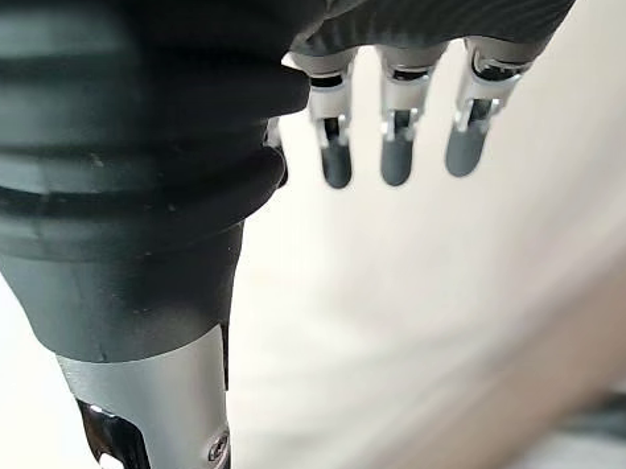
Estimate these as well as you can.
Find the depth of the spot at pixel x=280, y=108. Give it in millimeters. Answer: 72 millimeters.
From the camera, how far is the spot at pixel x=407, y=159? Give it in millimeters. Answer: Approximately 186 millimeters.
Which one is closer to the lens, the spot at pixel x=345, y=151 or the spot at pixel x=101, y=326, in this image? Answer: The spot at pixel x=101, y=326, it seems.
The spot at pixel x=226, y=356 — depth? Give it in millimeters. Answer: Approximately 85 millimeters.
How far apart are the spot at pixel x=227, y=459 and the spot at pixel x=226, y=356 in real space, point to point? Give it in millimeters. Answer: About 33 millimeters.
